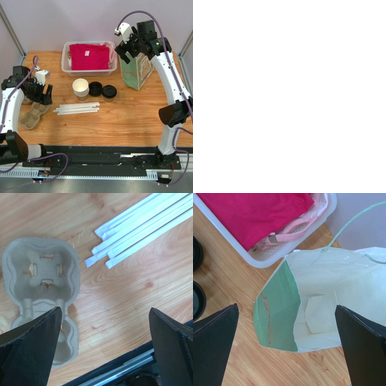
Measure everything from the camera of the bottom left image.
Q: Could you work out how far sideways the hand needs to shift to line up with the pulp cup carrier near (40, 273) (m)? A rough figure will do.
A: Left: 0.11 m.
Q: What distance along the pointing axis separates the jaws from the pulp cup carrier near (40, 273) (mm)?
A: 123 mm.
